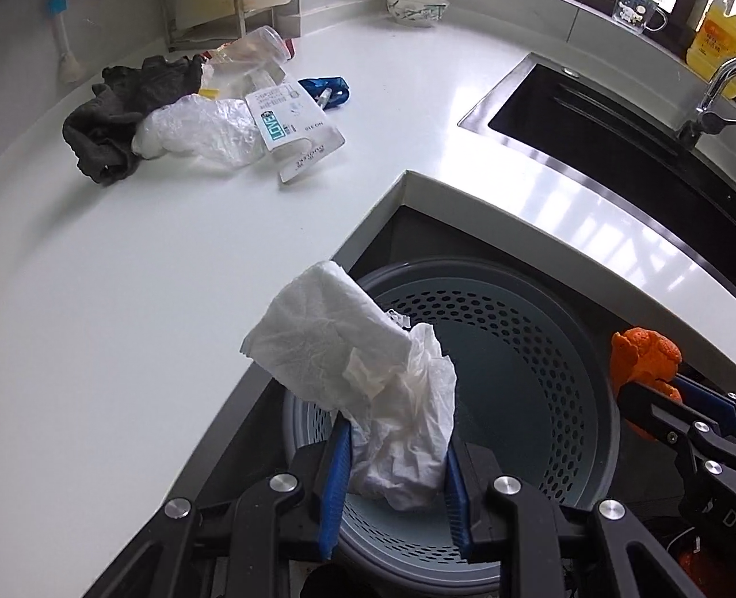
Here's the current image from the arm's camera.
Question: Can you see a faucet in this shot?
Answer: Yes, at the right edge.

Question: what depth is the spot at 534,228 at
A rough figure will do. Don't use digits.
Answer: nine inches

Question: If I'm looking through this camera, how far away is the white counter at pixel 107,300? A rough figure will do. Don't use digits.
Answer: seven inches

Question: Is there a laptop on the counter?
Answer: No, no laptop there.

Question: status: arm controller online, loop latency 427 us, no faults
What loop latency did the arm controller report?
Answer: 427 us

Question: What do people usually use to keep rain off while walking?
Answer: An umbrella

Question: Find the distance between the spot at 557,428 and the camera. A rough figure will do. Don't use digits.
Answer: eleven inches

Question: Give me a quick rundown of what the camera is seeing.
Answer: A gripper is holding a crumpled white tissue or cloth above a grey basket with holes in its sides. Around it is a white countertop with a pile of plastic wrappers and a dark cloth-like item, and a black sink sits to the right. A second gripper arm with something orange at its tip is at the right edge.

Question: Tell which is farther away: the grey perforated bin at pixel 539,358 or the black sink at pixel 654,162.
Answer: the black sink

